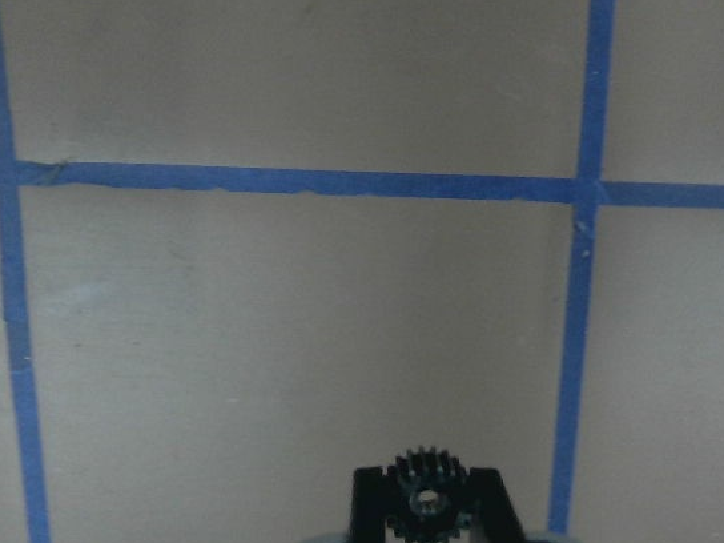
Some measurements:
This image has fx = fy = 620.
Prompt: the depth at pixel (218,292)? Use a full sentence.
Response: Pixel (218,292) appears at a camera distance of 265 mm.

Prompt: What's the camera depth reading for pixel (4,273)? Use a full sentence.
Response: Pixel (4,273) lies at roughly 265 mm from the camera.

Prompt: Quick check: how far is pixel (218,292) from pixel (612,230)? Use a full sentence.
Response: distance from pixel (218,292) to pixel (612,230) is roughly 168 mm

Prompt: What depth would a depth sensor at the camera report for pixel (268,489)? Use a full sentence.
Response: The z-distance from the camera to pixel (268,489) is 281 mm.

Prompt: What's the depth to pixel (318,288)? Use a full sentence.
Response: The photo places pixel (318,288) at a depth of 264 mm.

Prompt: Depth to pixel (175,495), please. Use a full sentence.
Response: The depth at pixel (175,495) is 283 mm.

